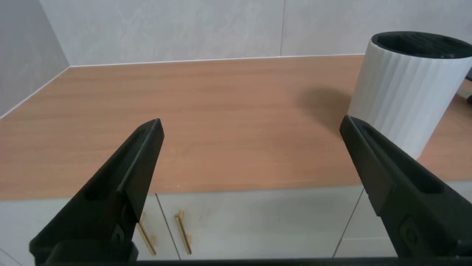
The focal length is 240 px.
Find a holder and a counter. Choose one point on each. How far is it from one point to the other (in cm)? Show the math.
Holder: pixel (409, 89), depth ~ 37.1 cm
Counter: pixel (221, 111), depth ~ 61.4 cm
Difference across the image ~ 31.0 cm
Depth difference = 61.4 - 37.1 = 24.3 cm
Total distance = sqrt(difference across the image**2 + depth difference**2) = sqrt(31.0**2 + 24.3**2) = 39.4 cm
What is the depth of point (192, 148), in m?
0.502
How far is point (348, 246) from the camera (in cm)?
64.5
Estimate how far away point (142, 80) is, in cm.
76.8
